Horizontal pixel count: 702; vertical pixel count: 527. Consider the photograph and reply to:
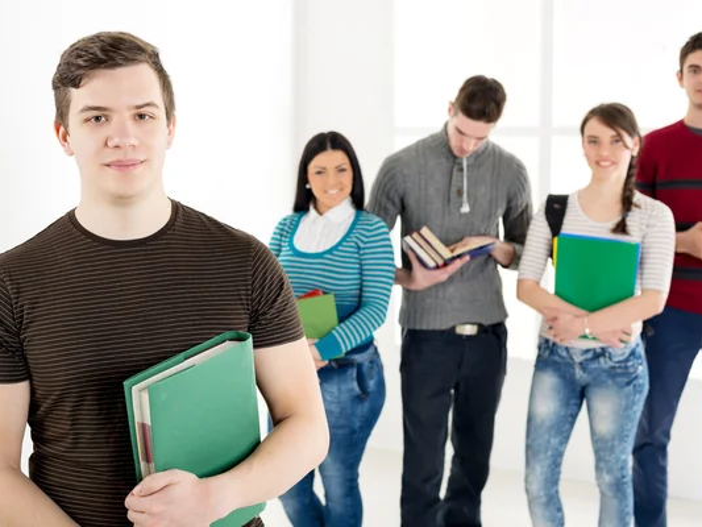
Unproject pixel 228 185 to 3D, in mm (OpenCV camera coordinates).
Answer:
(-531, -340, 3868)

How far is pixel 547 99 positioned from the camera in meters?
3.90

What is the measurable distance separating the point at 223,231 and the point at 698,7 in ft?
9.48

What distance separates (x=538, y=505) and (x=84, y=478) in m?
1.81

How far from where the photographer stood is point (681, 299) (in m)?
2.95

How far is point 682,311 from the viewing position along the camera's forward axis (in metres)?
2.95

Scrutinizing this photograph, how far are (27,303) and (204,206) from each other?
2470 millimetres

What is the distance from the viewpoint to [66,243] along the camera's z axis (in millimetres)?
1290

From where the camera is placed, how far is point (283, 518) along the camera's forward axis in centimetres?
362

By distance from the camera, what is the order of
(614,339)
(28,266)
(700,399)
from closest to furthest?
(28,266)
(614,339)
(700,399)

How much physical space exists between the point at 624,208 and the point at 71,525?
1.93 m

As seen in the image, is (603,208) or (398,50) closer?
(603,208)

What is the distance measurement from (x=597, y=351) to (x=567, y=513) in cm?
123

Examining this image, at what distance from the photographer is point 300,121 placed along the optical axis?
4399 mm

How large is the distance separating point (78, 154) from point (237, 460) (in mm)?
496

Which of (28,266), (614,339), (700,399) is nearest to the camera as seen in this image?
(28,266)

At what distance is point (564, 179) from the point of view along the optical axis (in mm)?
3956

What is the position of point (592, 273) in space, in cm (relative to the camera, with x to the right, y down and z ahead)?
(71, 3, 264)

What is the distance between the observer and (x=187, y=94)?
3.57 meters

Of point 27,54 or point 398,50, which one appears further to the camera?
point 398,50

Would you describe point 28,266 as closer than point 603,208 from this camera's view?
Yes

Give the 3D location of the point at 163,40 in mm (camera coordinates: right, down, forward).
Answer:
(-716, -854, 3417)

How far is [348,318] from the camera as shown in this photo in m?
2.67
